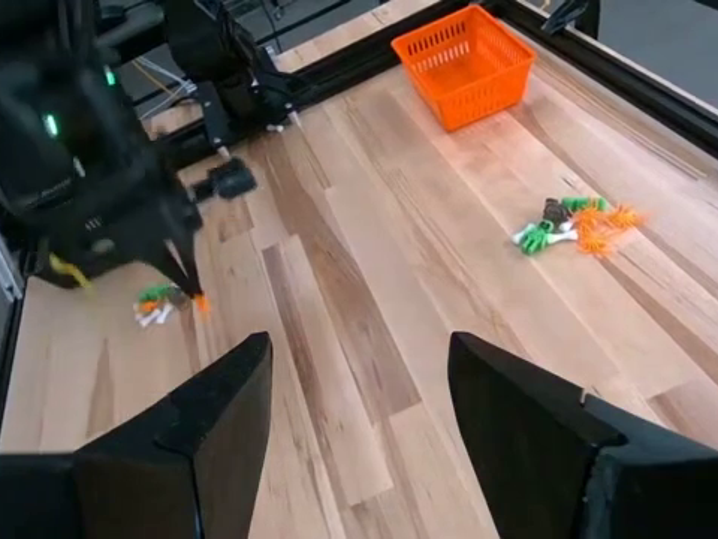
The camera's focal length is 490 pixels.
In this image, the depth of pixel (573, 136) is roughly 50.0 cm.
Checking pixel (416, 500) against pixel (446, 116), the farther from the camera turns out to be pixel (446, 116).
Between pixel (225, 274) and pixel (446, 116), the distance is 29.5 cm.
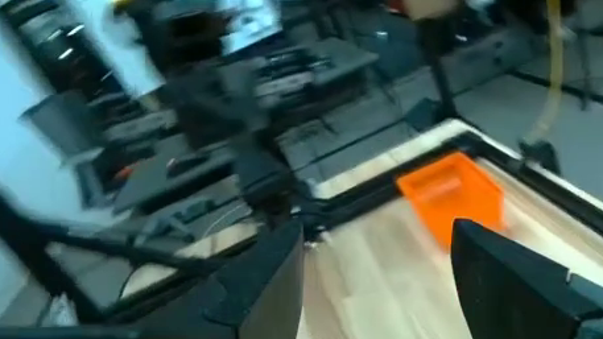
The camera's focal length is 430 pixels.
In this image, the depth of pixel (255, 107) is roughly 35.2 cm.
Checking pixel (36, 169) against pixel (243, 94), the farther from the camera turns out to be pixel (36, 169).
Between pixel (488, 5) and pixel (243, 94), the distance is 227.0 cm.
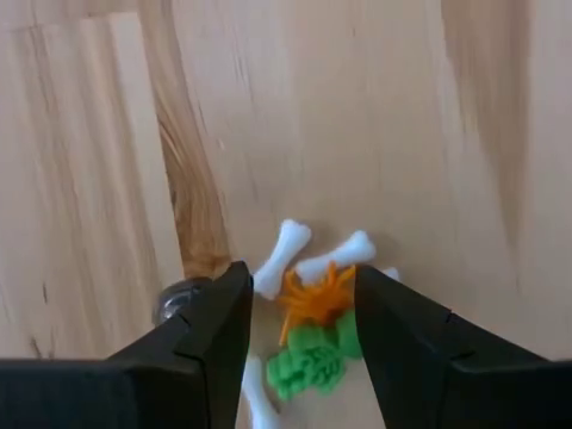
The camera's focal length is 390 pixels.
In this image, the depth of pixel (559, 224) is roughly 12.8 cm.
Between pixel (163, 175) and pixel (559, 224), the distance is 12.9 cm.
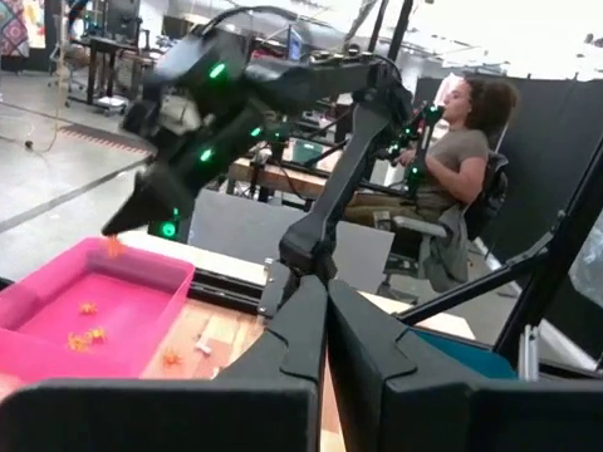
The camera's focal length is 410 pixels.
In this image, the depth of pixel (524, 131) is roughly 363.2 cm.
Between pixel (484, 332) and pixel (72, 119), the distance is 493.6 cm.
